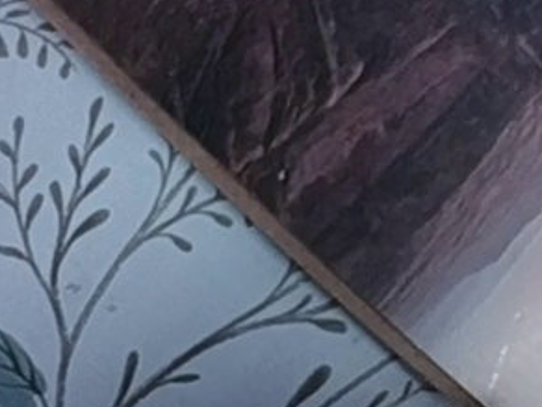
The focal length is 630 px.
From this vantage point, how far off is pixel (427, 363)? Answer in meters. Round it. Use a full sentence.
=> Measured from the camera, pixel (427, 363) is 0.11 metres away.
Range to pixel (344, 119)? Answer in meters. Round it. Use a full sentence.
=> The depth of pixel (344, 119) is 0.11 metres.
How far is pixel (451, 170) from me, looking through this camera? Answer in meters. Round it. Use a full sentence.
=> Looking through the camera, pixel (451, 170) is about 0.11 metres away.
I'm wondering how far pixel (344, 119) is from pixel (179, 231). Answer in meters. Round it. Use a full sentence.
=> The distance of pixel (179, 231) from pixel (344, 119) is about 0.03 metres.
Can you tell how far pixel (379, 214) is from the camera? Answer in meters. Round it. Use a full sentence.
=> The estimated depth of pixel (379, 214) from the camera is 0.11 metres.
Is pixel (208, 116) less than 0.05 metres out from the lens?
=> No
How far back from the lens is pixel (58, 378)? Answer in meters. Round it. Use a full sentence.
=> Measured from the camera, pixel (58, 378) is 0.10 metres away.
